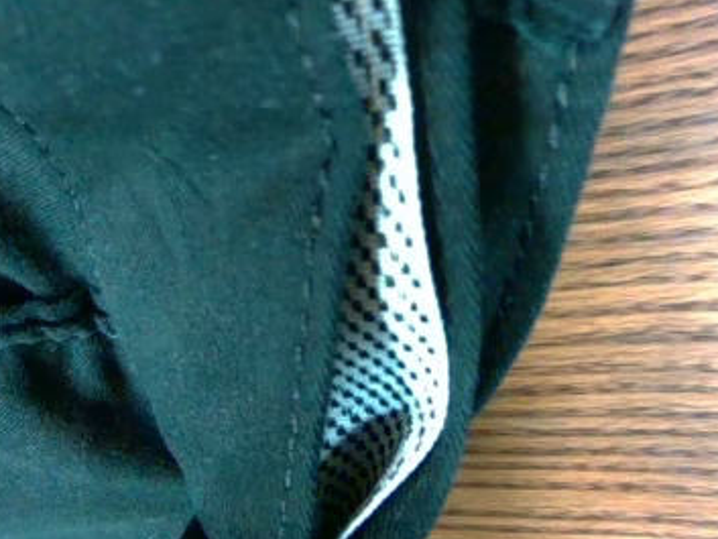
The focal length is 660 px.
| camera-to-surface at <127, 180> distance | 3.2 inches |
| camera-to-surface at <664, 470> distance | 3.1 inches |
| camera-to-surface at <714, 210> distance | 2.6 inches |
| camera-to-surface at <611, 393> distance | 3.0 inches |
